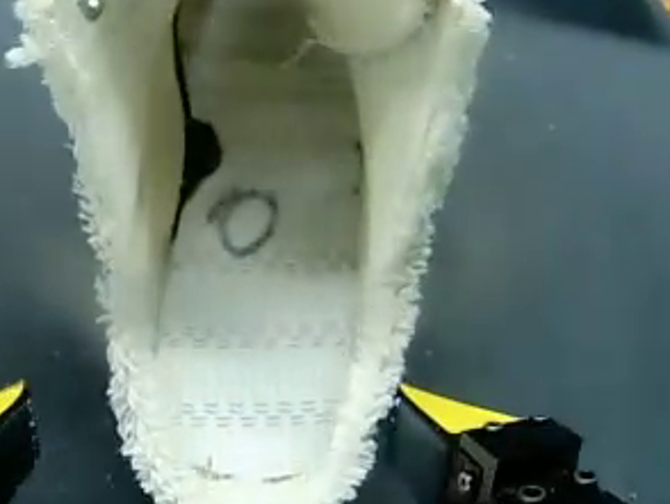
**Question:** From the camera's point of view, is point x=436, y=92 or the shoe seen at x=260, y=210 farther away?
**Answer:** shoe seen at x=260, y=210

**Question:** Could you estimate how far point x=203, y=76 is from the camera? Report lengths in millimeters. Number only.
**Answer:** 177

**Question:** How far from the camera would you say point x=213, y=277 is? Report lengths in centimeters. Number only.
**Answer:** 14.9

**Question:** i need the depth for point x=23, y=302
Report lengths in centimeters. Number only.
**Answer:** 13.9

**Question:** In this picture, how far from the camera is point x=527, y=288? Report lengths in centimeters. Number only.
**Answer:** 19.0

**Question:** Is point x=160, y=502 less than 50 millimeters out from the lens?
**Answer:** No.

